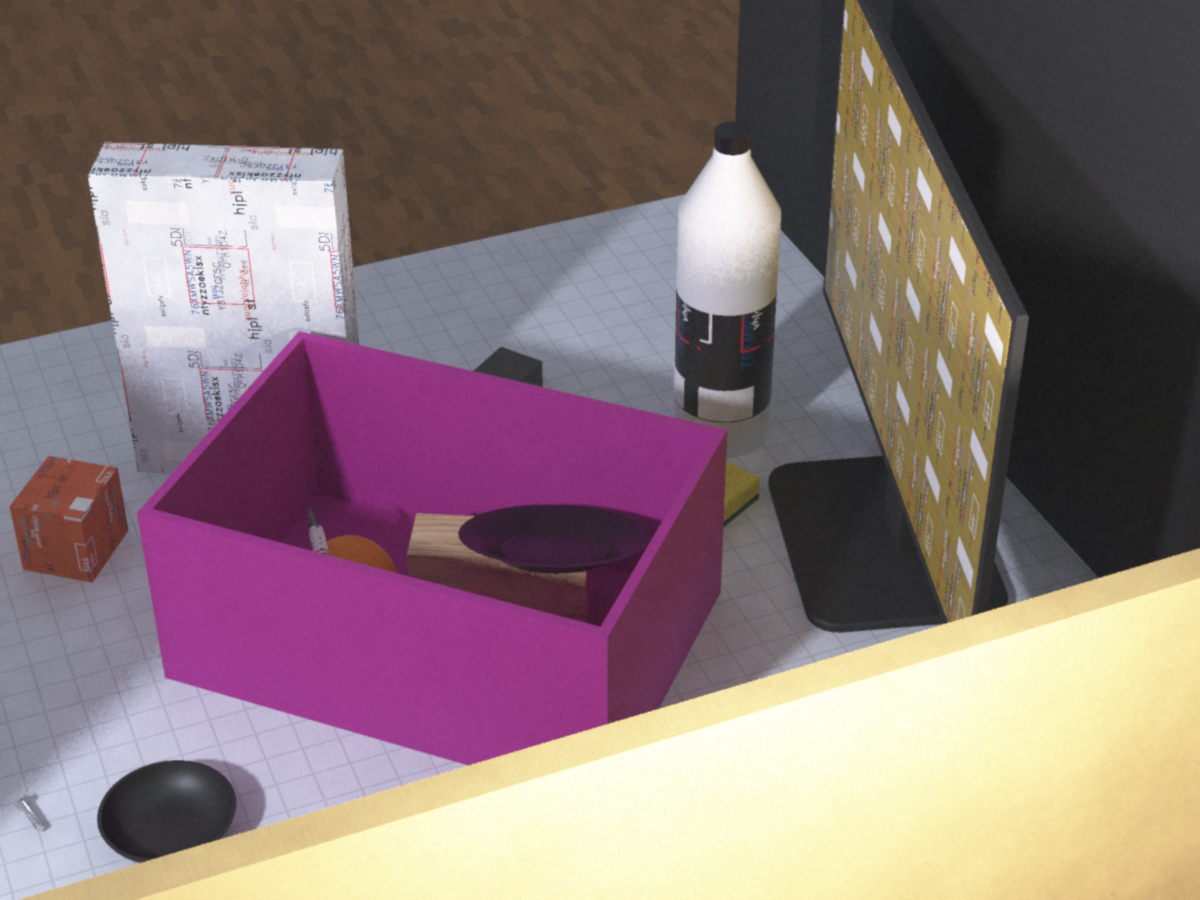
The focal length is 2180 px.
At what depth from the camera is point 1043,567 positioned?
184.6 cm

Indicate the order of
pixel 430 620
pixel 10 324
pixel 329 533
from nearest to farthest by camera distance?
pixel 430 620 < pixel 329 533 < pixel 10 324

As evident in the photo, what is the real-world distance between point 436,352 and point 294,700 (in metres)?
0.503

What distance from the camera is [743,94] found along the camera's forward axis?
2283 mm

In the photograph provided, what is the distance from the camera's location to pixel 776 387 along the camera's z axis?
6.738 ft

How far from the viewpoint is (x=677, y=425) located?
5.657 ft

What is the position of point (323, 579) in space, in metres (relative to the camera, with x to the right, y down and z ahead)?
(-0.203, 0.095, 1.603)

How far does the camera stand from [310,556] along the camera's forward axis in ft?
5.242

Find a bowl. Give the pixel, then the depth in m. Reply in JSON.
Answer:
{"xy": [166, 809], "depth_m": 1.623}

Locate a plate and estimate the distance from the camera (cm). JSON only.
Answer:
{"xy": [554, 537], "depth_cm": 174.6}

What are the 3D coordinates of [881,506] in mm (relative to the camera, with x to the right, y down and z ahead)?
(245, 49, 1896)

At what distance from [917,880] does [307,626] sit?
0.618 meters

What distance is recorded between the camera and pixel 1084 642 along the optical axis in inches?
43.71

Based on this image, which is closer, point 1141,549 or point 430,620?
point 430,620

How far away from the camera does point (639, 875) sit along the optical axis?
1.077 m

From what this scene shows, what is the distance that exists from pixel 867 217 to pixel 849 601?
32.0 centimetres

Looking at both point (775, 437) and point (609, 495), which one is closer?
point (609, 495)

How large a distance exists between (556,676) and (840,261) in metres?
0.554

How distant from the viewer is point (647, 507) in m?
1.787
